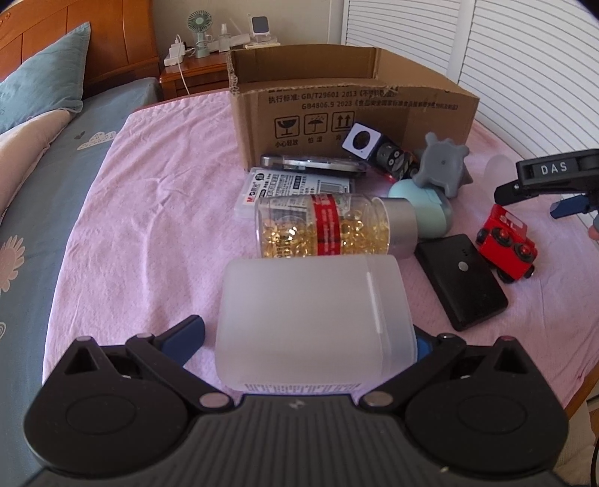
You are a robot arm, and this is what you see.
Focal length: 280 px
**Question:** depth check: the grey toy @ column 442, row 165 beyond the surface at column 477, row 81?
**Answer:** no

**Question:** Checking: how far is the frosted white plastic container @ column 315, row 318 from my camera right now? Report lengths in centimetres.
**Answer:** 11.1 centimetres

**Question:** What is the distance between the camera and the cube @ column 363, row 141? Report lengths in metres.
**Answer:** 0.216 metres

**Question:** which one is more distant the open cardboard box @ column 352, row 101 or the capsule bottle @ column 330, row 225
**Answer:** the open cardboard box

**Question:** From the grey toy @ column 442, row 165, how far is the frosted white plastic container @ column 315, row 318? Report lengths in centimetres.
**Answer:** 15.2 centimetres

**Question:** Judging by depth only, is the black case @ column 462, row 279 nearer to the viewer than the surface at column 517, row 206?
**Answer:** yes

